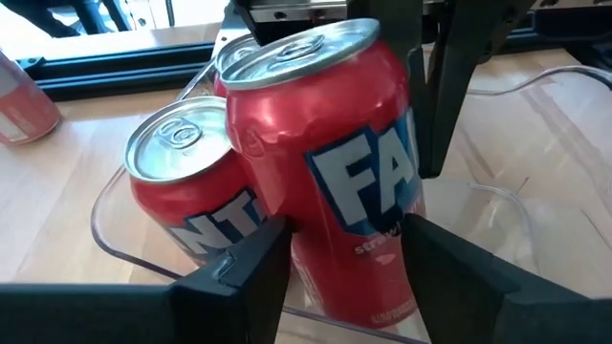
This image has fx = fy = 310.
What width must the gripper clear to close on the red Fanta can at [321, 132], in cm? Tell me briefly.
It measures about 5.4cm.

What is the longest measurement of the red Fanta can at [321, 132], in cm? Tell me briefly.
Around 10.9cm, longest side.

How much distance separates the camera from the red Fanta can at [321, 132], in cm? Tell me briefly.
Depth: 8.5cm.

